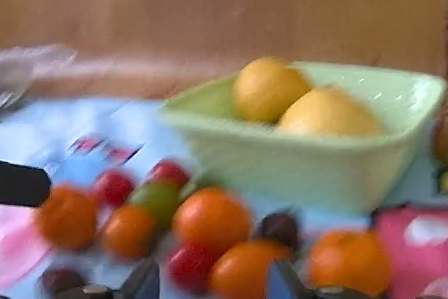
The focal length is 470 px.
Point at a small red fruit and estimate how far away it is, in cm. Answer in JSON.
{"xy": [189, 265], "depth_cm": 21.3}
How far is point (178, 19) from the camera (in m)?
0.520
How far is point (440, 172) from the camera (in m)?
0.297
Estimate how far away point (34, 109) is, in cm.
54.5
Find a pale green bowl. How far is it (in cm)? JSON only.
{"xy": [345, 174], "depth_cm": 24.1}
